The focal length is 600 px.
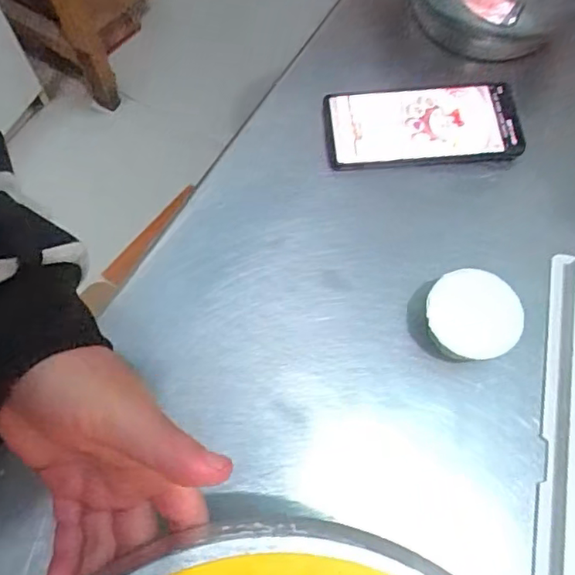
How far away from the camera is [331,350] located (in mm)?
455

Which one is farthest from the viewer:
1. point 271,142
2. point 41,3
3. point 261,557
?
point 41,3

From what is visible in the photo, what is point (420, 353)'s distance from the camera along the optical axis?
454 millimetres

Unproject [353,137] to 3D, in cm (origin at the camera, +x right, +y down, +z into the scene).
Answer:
(5.6, -12.8, 51.4)

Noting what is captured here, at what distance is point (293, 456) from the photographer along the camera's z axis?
431 mm

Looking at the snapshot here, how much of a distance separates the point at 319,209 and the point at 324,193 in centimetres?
1.5

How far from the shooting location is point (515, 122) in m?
0.518

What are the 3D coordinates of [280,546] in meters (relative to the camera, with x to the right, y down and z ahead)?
(-0.003, 0.122, 0.284)

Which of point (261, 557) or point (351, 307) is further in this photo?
point (351, 307)

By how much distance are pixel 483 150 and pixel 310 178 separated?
0.488 ft

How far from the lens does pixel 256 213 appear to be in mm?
500

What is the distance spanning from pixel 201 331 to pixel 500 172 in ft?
0.930

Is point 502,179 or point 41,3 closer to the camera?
point 502,179

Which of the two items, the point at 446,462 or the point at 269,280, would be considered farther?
the point at 269,280

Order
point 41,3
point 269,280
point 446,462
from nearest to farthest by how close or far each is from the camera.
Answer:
point 446,462
point 269,280
point 41,3

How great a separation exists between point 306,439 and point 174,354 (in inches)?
4.70

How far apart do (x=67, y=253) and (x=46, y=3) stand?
1137 mm

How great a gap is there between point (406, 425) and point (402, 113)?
0.868ft

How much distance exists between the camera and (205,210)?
0.501 metres

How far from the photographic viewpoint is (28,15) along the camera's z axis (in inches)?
48.69

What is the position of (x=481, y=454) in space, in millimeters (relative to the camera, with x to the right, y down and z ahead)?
(139, 120, 431)

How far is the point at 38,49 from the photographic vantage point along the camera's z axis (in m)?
1.318

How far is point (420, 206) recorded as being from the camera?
1.633 feet
